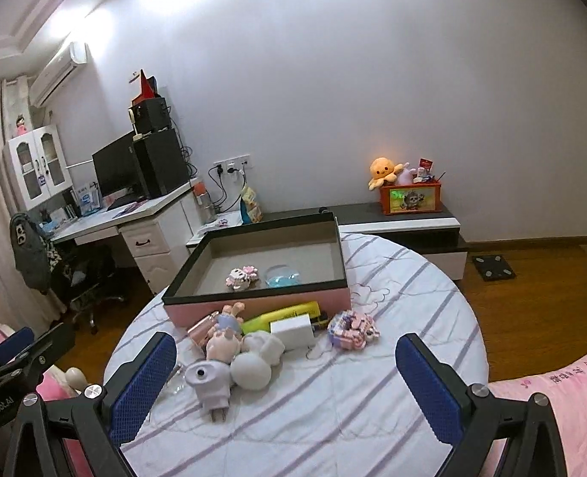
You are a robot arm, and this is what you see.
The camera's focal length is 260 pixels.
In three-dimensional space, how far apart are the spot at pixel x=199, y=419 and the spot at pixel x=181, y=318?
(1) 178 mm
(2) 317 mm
1
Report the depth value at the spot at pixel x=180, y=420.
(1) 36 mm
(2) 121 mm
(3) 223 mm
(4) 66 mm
3
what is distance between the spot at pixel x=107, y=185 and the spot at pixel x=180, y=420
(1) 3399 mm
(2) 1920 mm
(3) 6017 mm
2
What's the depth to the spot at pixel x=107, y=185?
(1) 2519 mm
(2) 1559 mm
2
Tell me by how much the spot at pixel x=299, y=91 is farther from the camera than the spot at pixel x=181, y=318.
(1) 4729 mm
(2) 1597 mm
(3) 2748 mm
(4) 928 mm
4
